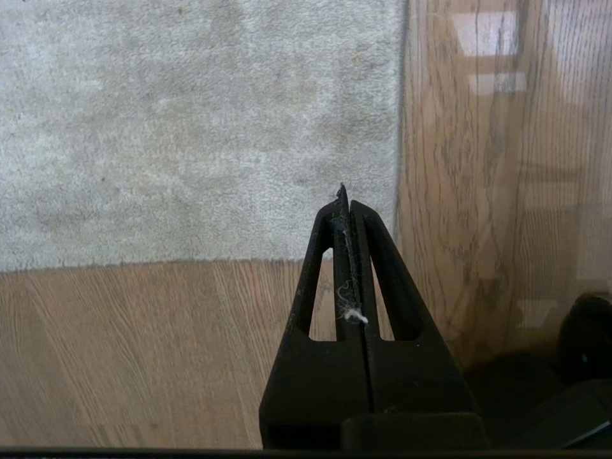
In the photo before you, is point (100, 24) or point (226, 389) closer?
point (100, 24)

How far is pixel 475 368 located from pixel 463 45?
41.2 cm

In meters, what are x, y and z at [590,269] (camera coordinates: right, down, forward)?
(0.350, 0.049, 0.499)

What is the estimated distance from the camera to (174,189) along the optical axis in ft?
1.535

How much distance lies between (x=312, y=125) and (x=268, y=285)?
8.26 inches

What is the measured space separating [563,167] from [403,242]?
19.4 cm

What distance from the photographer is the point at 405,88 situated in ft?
1.408

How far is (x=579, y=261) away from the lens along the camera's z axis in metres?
0.495

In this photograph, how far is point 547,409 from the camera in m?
0.350

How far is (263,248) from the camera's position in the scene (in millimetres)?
479

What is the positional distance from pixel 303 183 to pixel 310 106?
0.082 meters

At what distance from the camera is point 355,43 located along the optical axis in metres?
0.400

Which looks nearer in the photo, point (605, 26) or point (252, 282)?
point (605, 26)

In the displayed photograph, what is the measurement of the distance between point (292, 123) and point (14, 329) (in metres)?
0.484

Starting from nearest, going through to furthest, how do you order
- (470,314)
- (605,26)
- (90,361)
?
(605,26) → (470,314) → (90,361)

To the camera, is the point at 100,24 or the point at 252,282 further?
the point at 252,282

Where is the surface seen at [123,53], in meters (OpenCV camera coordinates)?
(-0.183, -0.176, 0.416)

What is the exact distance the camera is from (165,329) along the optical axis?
0.559 m

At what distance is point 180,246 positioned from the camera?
494mm

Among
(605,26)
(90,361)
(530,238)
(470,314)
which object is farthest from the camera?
(90,361)

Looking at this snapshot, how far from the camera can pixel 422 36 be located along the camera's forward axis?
0.409m

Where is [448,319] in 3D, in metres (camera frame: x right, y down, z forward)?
(0.186, 0.117, 0.535)

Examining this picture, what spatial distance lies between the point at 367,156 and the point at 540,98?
189mm
